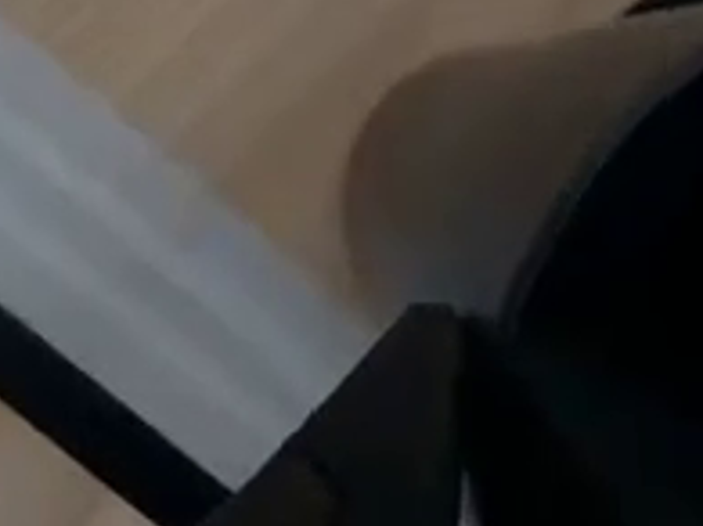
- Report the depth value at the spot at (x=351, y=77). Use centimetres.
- Its depth is about 22.8 cm.
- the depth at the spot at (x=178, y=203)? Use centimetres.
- Maybe 22.0 cm.
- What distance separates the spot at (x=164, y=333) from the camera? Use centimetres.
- 21.7 cm, roughly.
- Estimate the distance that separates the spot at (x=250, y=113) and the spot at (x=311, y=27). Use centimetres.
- Approximately 2.2 cm.
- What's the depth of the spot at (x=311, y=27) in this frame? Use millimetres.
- Around 228 mm.
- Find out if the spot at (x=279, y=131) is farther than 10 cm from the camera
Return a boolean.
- True
